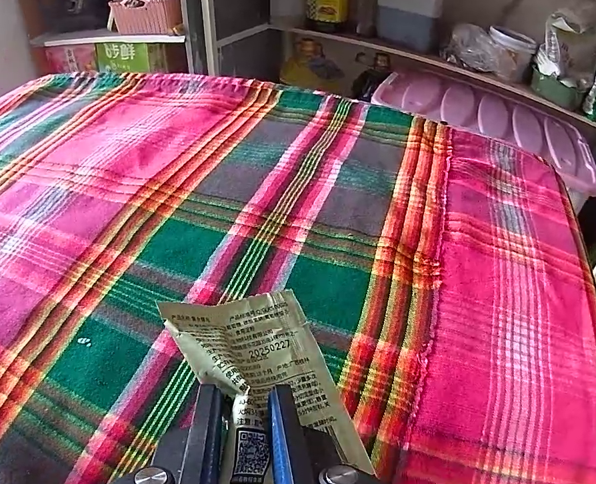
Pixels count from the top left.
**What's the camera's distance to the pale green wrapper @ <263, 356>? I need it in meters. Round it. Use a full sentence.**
The pale green wrapper @ <263, 356> appears at a camera distance of 0.13 metres.

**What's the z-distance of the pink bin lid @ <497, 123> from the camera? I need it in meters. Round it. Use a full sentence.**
Relative to the camera, the pink bin lid @ <497, 123> sits at a depth of 0.83 metres.

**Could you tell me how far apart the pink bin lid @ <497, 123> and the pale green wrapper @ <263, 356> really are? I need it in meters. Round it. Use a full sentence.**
The vector from the pink bin lid @ <497, 123> to the pale green wrapper @ <263, 356> has a length of 0.89 metres.

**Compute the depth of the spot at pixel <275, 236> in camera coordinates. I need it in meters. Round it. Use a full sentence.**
In camera coordinates, the spot at pixel <275, 236> has a depth of 0.21 metres.

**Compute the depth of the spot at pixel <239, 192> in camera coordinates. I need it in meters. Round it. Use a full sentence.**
The distance between the lens and the spot at pixel <239, 192> is 0.24 metres.

